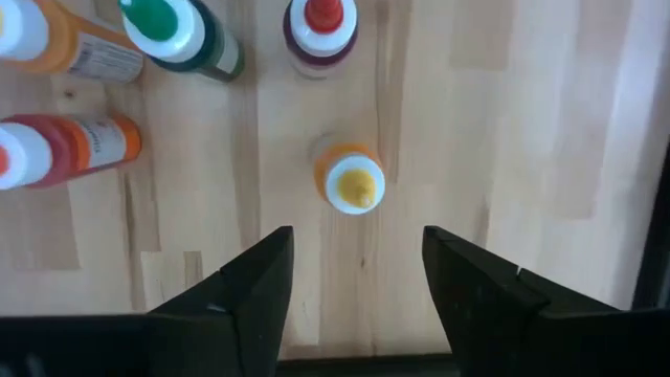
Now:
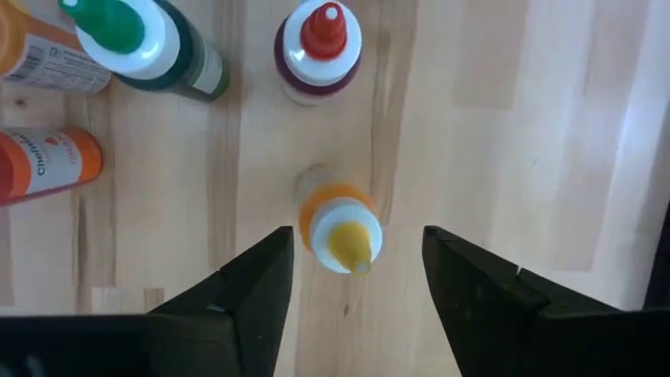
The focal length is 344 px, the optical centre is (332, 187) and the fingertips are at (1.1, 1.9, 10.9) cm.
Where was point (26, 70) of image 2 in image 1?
[81, 63]
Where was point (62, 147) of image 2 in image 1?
[109, 128]
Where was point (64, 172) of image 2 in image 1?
[114, 150]
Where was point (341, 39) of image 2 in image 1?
[339, 11]
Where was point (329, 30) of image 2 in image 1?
[328, 5]
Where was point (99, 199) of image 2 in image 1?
[141, 175]
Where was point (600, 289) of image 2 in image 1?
[600, 235]
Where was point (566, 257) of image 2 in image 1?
[566, 205]
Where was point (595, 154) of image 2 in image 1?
[591, 110]
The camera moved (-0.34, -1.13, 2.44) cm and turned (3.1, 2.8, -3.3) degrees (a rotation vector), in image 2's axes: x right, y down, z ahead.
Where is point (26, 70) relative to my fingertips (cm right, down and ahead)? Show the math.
Match in image 1: (81, 63)
Lens distortion: small
Corrected for the turn = (81, 63) rotated by (-3.1, -2.8, 3.3) degrees = (67, 65)
Shift in x = 67 − 26 = 41 px
Pixels from centre = 67 − 332 = -265 px
Depth = (focal length × move right − pixels from centre × move ahead) / shift = (344 × (-0.34) − (-265) × 2.44) / 41 = (-116.96 − (-646.6)) / 41 = 529.64 / 41 = 12.9 cm
Right of the camera ≈ -11.7 cm
Down from the camera ≈ -4.4 cm
Offset = (right, down, depth) − fingertips = (-11.7, -4.4, 12.9) − (1.1, 1.9, 10.9) = (-12.8, -6.3, 2.0) cm
Between the fingers? no
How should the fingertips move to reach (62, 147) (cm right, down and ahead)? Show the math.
Match in image 1: (109, 128)
Lens distortion: small
Corrected for the turn = (109, 128) rotated by (-3.1, -2.8, 3.3) degrees = (90, 132)
Shift in x = 90 − 62 = 28 px
Pixels from centre = 90 − 332 = -242 px
Depth = (focal length × move right − pixels from centre × move ahead) / shift = (344 × (-0.34) − (-242) × 2.44) / 28 = (-116.96 − (-590.48)) / 28 = 473.52 / 28 = 16.9 cm
Right of the camera ≈ -13.5 cm
Down from the camera ≈ -2.0 cm
Offset = (right, down, depth) − fingertips = (-13.5, -2.0, 16.9) − (1.1, 1.9, 10.9) = (-14.6, -3.9, 6.0) cm
Between the fingers? no
